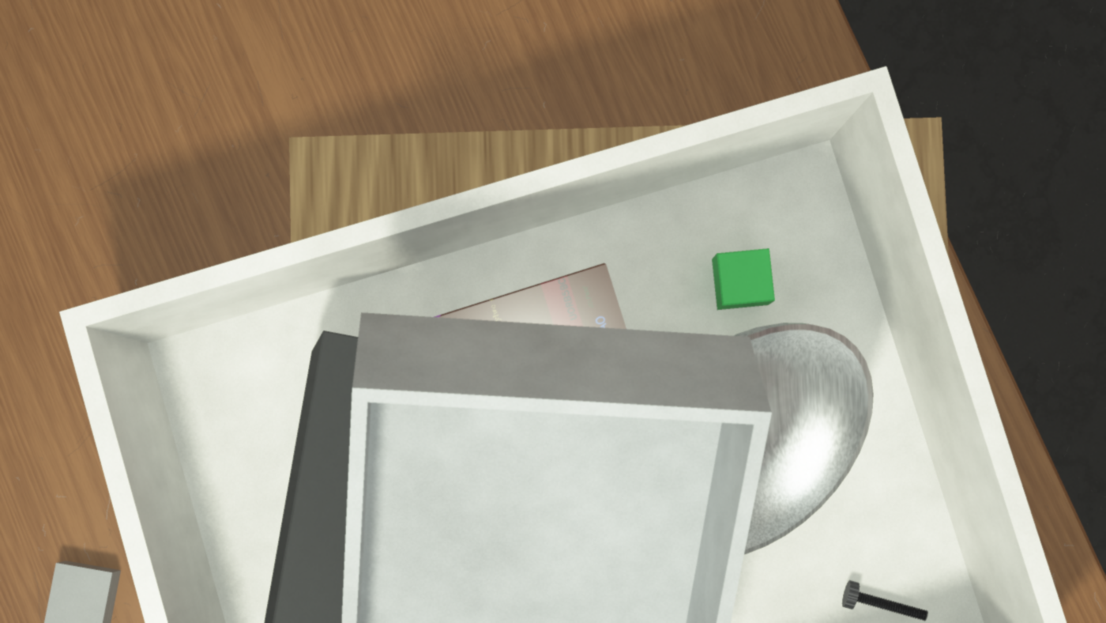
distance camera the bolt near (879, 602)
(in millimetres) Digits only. 848
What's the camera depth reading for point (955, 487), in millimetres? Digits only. 831
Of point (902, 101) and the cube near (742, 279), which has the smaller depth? cube near (742, 279)
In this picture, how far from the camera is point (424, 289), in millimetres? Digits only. 871
